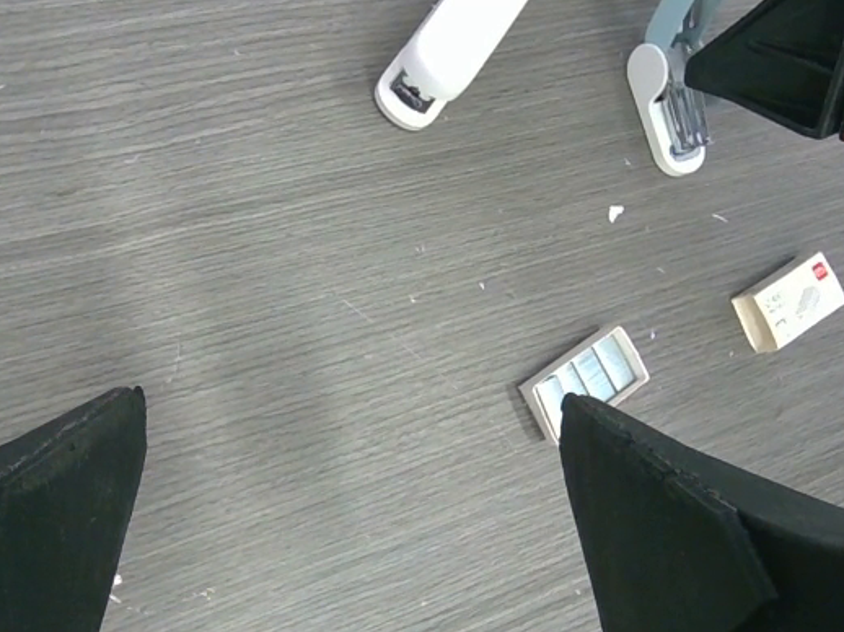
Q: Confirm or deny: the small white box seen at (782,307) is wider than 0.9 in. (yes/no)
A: Yes
